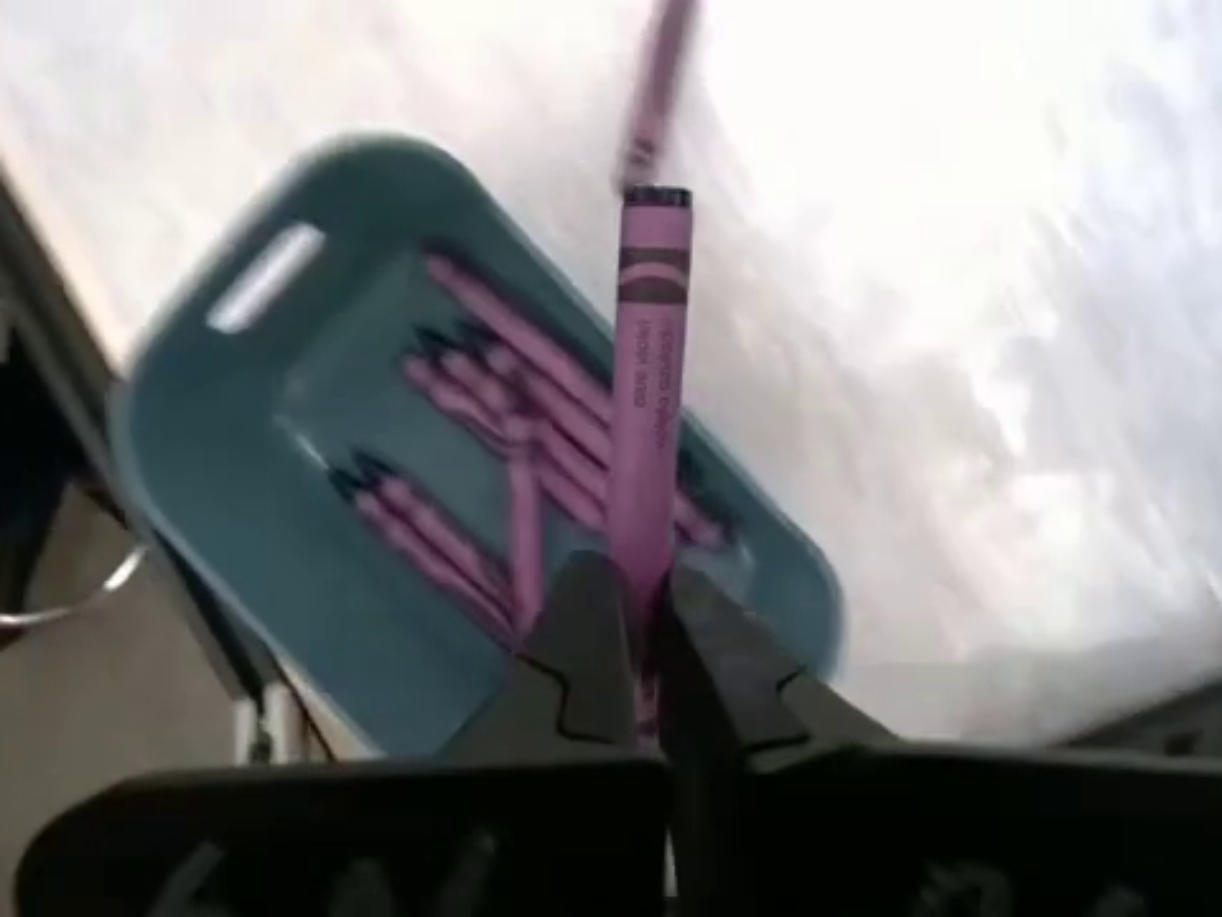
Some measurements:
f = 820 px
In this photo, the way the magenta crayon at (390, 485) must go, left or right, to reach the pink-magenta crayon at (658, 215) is right.
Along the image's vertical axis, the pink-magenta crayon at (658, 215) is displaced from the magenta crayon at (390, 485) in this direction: up.
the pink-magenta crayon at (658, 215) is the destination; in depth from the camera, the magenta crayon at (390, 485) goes closer
